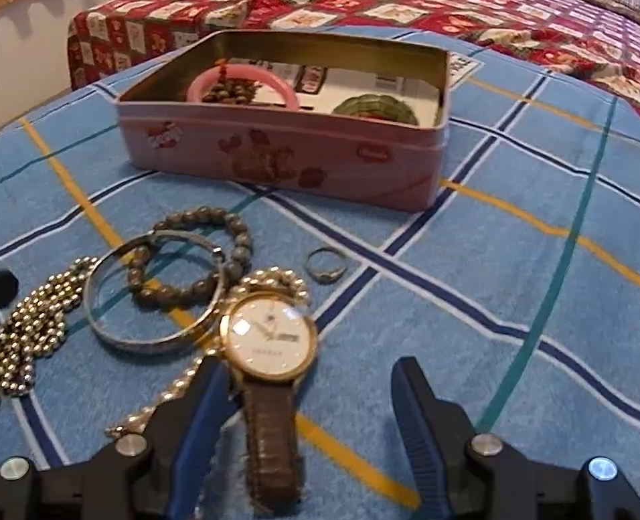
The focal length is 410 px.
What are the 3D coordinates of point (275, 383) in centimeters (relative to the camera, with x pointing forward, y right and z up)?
(13.1, -1.5, -4.1)

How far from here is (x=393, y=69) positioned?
30.2 centimetres

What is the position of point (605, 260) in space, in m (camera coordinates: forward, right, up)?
(0.177, 0.150, 0.000)

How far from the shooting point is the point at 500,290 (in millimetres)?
169

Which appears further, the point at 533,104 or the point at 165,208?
the point at 533,104

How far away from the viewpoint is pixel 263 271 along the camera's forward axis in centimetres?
17.7

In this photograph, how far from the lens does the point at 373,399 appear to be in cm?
13.9

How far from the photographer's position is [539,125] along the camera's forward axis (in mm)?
274

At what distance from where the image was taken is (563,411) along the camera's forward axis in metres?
0.125

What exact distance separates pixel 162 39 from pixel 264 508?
84.7cm

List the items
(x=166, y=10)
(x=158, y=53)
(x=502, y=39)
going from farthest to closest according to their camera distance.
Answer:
(x=158, y=53) > (x=166, y=10) > (x=502, y=39)

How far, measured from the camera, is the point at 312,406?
5.43 inches

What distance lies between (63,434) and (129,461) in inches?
3.26

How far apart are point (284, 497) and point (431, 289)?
4.14 inches

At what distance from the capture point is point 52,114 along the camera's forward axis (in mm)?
287

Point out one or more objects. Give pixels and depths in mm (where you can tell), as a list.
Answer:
- pink tin (285, 154): 209 mm
- watch (272, 335): 142 mm
- red quilted bed (452, 1)

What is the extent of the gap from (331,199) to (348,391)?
0.358 ft

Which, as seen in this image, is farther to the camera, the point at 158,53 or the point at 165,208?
the point at 158,53
